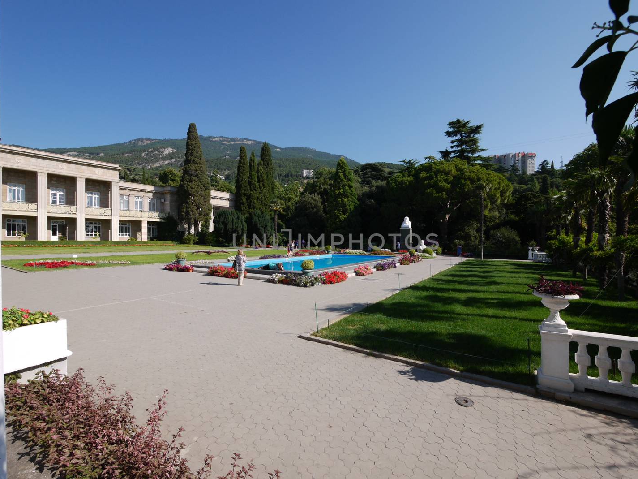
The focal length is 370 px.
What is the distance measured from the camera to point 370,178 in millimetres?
65728

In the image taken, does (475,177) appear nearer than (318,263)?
No

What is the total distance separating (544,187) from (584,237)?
40750 mm

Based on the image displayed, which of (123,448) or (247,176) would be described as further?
(247,176)

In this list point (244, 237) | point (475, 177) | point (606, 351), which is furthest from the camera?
point (244, 237)

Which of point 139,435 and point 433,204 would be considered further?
point 433,204

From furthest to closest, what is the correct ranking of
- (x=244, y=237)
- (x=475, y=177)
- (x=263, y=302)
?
(x=244, y=237), (x=475, y=177), (x=263, y=302)

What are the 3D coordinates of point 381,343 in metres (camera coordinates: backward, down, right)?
(-7.48, 2.15, 1.29)

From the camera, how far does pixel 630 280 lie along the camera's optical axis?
1519 cm

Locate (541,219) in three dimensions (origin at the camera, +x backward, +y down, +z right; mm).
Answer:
(-35907, -2031, 22384)

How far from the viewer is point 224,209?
55.0 metres

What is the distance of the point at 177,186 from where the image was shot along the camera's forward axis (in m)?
59.6

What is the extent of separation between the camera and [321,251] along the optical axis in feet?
119

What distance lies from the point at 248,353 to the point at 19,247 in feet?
121

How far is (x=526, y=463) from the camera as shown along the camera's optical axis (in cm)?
378

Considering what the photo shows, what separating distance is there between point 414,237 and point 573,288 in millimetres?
36140

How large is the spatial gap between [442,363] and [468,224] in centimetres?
3486

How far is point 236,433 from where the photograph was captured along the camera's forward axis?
4.48 meters

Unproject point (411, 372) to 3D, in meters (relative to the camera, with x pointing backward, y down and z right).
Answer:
(-6.20, 2.27, 1.59)

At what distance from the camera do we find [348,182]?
46.5m

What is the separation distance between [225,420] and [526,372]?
15.4 ft

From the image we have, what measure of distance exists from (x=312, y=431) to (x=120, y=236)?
50927mm

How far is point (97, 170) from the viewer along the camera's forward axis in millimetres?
44799
